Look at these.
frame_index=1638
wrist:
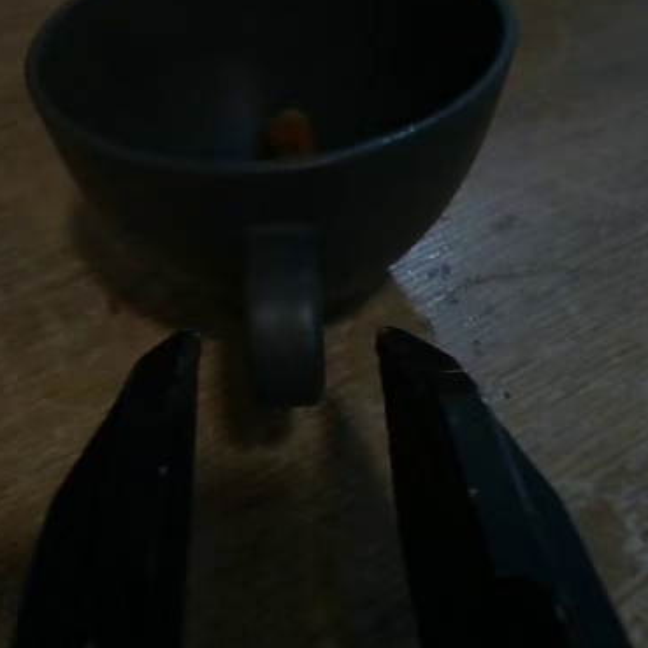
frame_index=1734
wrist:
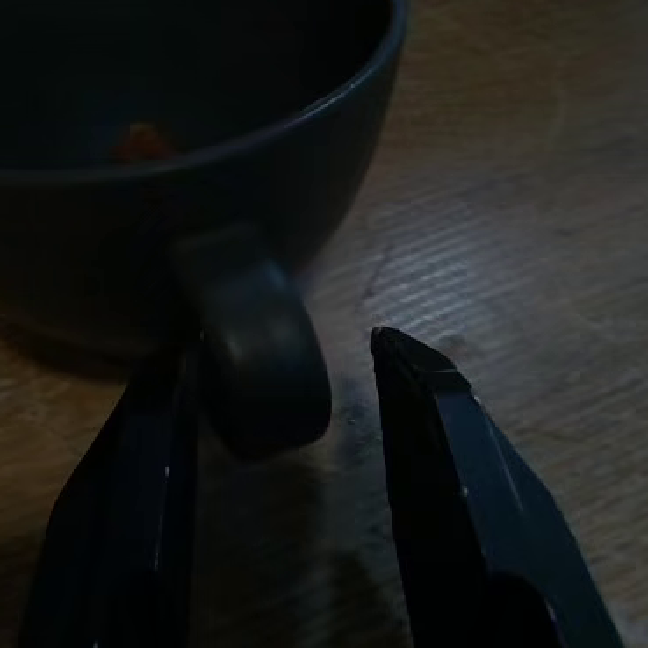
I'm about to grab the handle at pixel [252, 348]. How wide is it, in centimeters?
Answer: 1.5 centimeters.
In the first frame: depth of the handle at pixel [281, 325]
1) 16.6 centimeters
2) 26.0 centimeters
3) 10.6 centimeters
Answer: 3
